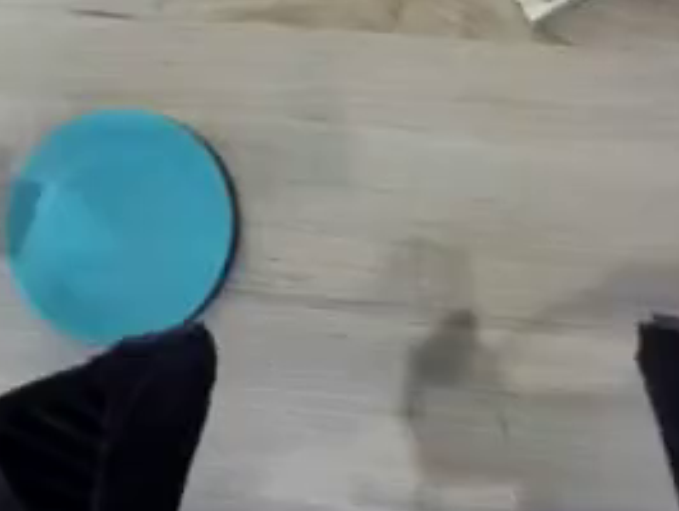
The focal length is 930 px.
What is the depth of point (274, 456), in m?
0.446
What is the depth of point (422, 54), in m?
0.450
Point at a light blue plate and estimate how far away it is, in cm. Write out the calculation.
Pixel: (121, 215)
Edges: (8, 227), (236, 227)
Apparent span = 236 − 8 = 228 px
Actual span ≈ 11.6 cm
Distance = focal length × actual span / apparent span = 930 × 11.6 / 228 = 47.3 cm
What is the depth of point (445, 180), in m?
0.445
